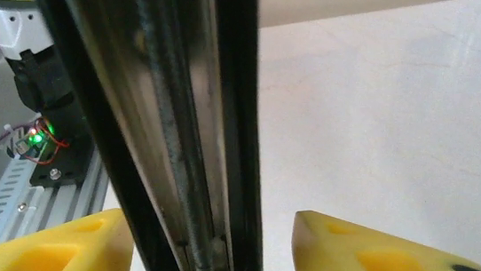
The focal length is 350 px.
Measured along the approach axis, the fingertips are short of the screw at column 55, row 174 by 27 centimetres.
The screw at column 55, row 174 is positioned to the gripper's left.
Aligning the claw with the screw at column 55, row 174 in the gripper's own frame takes 19 centimetres left and 20 centimetres down.
